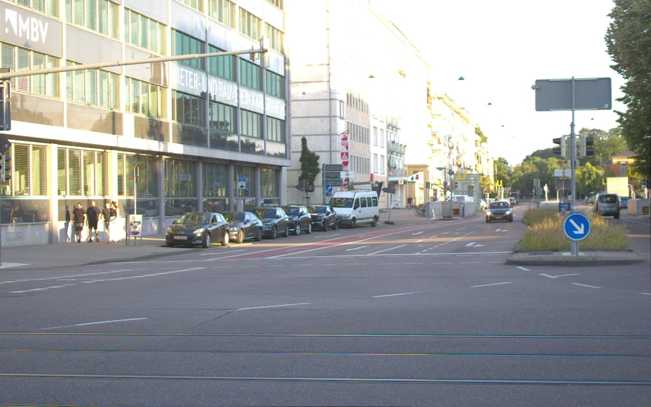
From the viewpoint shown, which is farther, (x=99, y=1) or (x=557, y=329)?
(x=99, y=1)

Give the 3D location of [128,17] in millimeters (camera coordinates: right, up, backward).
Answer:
(-9247, 8582, -55101)

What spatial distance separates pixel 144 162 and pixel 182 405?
166ft

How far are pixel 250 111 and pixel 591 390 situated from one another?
66867 mm

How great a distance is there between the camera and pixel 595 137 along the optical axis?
30.7 m

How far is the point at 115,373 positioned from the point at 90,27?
138 ft

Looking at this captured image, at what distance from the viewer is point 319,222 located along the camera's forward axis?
66.9 meters

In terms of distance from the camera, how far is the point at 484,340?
12.3 meters

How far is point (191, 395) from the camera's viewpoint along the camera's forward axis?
29.1ft

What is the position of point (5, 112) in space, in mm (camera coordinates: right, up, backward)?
(-9175, 2490, -33520)

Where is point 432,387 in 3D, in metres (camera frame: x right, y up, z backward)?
(0.87, -1.49, -9.27)

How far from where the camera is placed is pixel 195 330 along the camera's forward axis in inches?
523

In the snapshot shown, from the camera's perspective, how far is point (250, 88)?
7517 cm

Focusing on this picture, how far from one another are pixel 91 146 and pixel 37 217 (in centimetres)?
645

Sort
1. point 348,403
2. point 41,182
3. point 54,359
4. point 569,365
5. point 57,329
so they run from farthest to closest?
point 41,182
point 57,329
point 54,359
point 569,365
point 348,403

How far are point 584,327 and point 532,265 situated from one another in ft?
45.5

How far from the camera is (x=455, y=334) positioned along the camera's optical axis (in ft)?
41.4

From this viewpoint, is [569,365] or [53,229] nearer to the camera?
[569,365]

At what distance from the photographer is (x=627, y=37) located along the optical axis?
76.0 m

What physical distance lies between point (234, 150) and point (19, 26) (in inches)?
1102

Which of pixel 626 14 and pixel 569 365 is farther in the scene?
pixel 626 14

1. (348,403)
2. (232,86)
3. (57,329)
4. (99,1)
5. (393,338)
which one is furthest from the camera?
(232,86)

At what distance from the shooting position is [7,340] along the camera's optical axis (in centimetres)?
1261
